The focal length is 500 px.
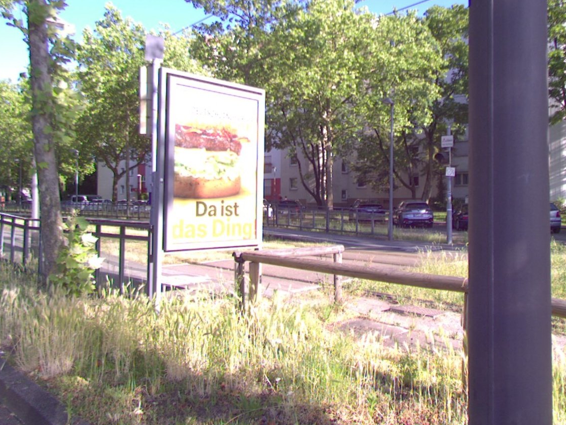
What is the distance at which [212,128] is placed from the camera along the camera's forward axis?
229 inches

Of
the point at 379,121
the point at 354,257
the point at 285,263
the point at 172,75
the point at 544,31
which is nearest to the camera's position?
the point at 544,31

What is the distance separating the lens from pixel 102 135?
38757mm

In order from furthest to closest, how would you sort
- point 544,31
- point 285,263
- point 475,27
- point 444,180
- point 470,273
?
point 444,180
point 285,263
point 470,273
point 475,27
point 544,31

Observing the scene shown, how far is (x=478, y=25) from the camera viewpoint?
6.47 feet

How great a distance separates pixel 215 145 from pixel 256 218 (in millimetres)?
1029

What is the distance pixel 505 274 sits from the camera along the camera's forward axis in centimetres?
838

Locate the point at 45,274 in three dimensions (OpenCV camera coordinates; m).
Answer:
(-3.56, 0.90, 7.90)

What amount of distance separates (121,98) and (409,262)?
2359cm

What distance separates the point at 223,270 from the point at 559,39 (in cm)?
875

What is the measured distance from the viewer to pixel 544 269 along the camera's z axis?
913 cm

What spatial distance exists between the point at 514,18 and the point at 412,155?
44.0 meters

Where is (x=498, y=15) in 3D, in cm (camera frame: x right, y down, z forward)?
(85, -75, 185)

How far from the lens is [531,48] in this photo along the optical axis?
183 centimetres

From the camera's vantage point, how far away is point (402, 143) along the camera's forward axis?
45541mm

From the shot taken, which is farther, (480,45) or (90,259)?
(90,259)

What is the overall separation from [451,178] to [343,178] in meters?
12.0

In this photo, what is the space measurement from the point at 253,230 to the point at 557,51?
4.68 meters

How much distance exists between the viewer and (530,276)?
312 inches

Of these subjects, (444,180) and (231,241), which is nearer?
(231,241)

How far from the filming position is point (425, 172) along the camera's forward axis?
138 feet

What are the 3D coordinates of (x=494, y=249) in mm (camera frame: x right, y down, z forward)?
(5822, 998, 13237)

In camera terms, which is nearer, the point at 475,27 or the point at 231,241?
the point at 475,27
